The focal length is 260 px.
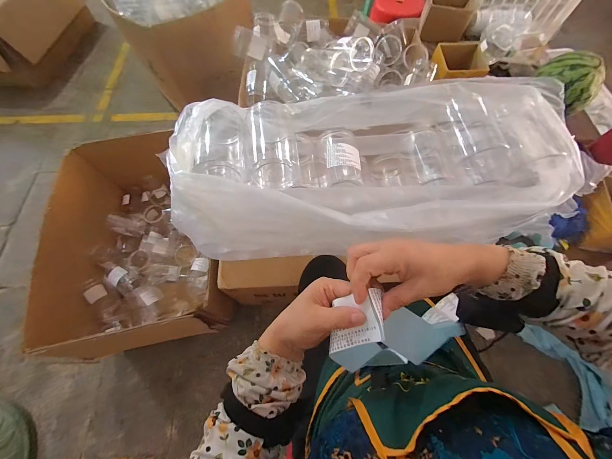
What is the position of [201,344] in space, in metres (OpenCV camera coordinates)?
(-0.442, 0.486, 1.108)

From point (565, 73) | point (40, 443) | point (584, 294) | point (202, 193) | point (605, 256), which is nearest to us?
point (584, 294)

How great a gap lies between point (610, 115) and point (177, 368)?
7.135 feet

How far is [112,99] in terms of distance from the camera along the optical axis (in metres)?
1.655

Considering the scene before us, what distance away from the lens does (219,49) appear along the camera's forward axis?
1173 mm

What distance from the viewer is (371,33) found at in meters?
1.013

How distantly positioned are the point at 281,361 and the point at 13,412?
1.319 m

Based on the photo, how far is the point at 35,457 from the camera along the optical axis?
912mm

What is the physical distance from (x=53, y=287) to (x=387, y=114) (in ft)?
3.631

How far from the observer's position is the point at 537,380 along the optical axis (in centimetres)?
103.2

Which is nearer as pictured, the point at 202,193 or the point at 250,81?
the point at 202,193

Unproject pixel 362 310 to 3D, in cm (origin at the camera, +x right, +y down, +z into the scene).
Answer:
(5.8, 8.4, 27.0)

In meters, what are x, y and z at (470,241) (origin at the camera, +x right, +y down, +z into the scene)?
(0.276, 0.021, 0.438)

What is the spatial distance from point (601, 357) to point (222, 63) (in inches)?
58.25

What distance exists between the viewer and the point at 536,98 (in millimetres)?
464

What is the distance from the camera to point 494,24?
3.445 ft

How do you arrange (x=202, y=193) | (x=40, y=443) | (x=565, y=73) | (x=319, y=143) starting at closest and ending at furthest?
(x=202, y=193) → (x=319, y=143) → (x=565, y=73) → (x=40, y=443)

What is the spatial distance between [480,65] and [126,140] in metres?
1.432

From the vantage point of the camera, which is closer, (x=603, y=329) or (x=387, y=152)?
(x=603, y=329)

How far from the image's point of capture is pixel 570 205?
1.411 ft

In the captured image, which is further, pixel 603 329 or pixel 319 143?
pixel 319 143

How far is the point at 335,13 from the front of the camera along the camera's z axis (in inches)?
75.06

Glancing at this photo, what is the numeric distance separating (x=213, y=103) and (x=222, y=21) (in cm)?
98.6
